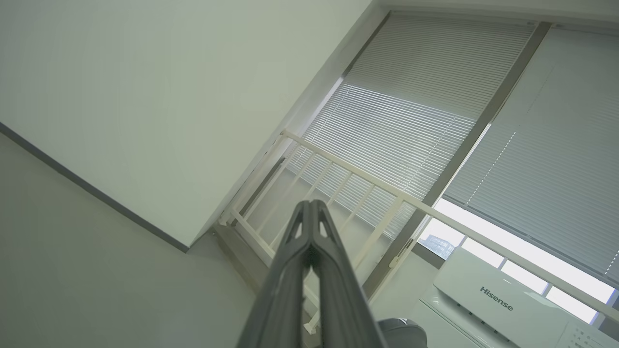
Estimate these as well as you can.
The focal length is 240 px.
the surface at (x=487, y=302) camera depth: 37.3 cm
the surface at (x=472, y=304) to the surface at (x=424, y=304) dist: 7.5 cm
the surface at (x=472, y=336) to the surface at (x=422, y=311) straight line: 7.9 cm
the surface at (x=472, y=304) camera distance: 37.9 cm
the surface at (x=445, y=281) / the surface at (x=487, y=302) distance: 6.6 cm
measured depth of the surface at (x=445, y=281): 40.9 cm
